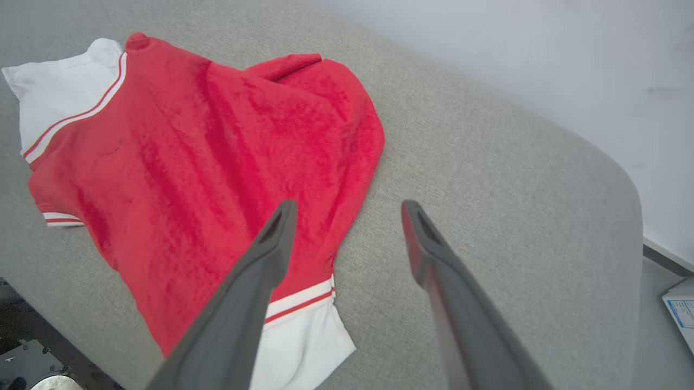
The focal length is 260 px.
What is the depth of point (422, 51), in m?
0.568
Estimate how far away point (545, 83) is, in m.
0.496
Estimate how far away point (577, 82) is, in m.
0.466
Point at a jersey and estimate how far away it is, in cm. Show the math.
Pixel: (206, 163)
Opposite edges: (164, 354), (199, 55)
Size in pixels = √((199 − 164)² + (354 − 55)²) = 301 px
Real size ≈ 29.0 cm
Distance from the camera = focal length × real size / size in pixels = 260 × 29.0 / 301 = 25.0 cm
